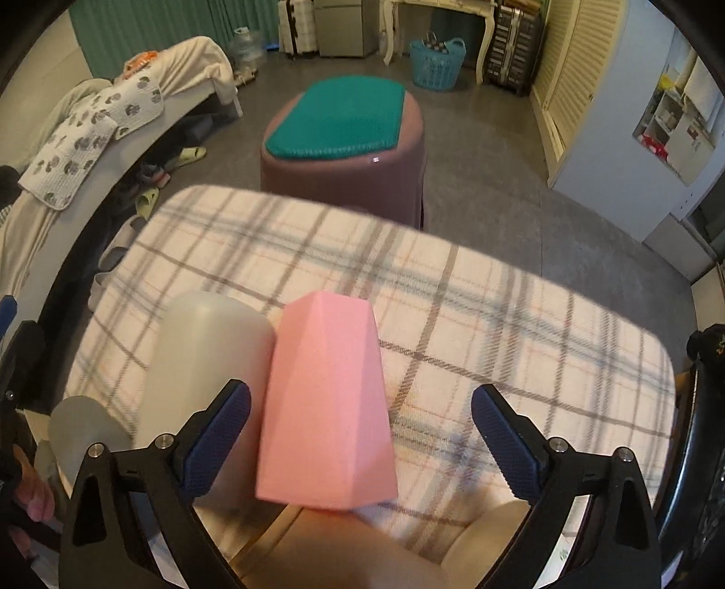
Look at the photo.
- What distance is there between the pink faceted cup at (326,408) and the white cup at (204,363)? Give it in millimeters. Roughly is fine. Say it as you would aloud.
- fifty-eight millimetres
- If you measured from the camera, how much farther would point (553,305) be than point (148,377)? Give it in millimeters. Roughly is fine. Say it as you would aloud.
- seventy-four millimetres
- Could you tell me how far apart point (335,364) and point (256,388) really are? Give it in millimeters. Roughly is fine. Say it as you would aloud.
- forty-two millimetres
